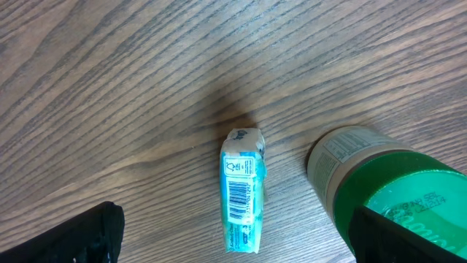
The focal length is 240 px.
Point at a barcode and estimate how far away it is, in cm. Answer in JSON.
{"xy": [238, 185], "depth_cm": 14.2}
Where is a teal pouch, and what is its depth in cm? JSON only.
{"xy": [244, 172], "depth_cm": 13.9}
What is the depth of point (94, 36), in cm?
17.3
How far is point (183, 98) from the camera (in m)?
0.18
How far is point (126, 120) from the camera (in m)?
0.19
